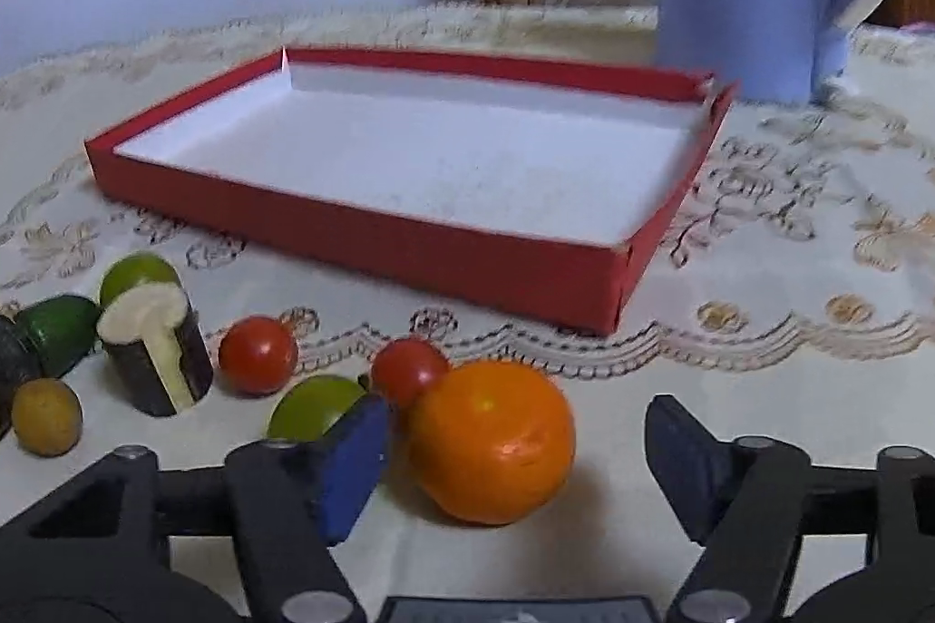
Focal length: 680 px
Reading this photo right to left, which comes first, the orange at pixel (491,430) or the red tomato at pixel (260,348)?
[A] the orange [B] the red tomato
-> A
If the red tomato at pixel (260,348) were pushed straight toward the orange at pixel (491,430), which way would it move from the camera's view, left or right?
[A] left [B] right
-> B
